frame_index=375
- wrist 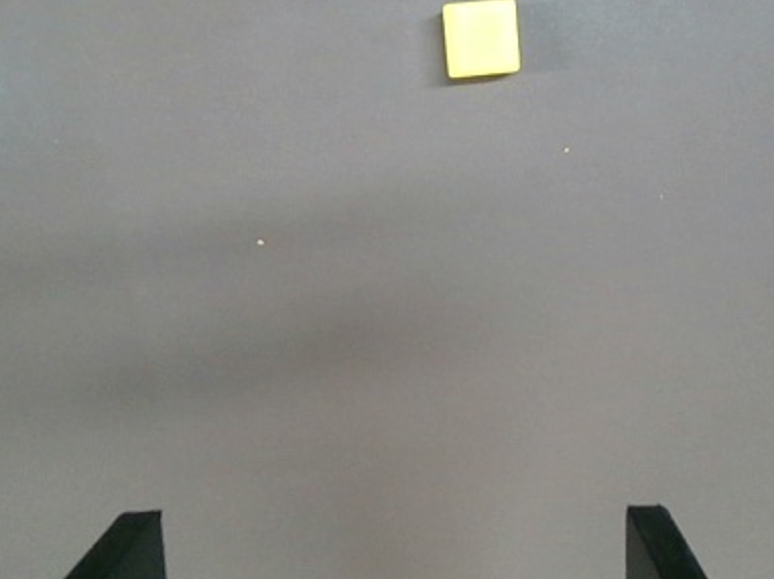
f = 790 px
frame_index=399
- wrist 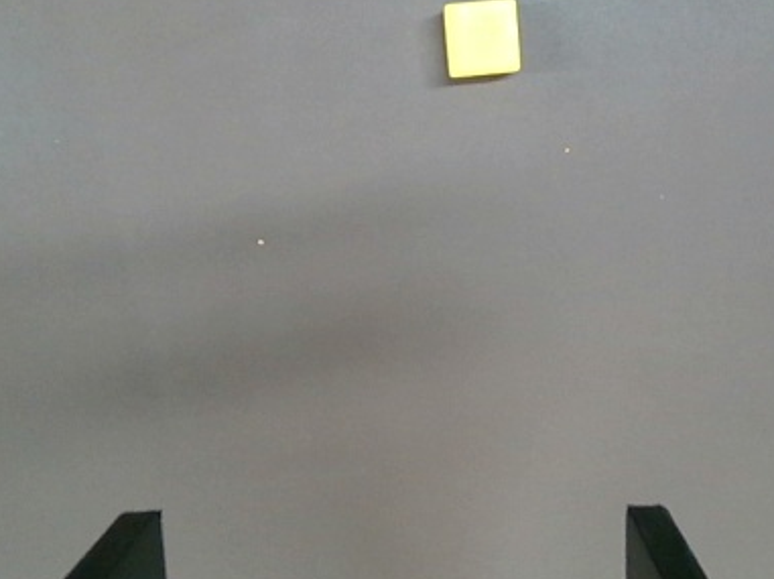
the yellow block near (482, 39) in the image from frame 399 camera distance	53.1 centimetres
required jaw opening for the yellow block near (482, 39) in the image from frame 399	5.1 centimetres
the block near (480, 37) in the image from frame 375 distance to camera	53.1 centimetres
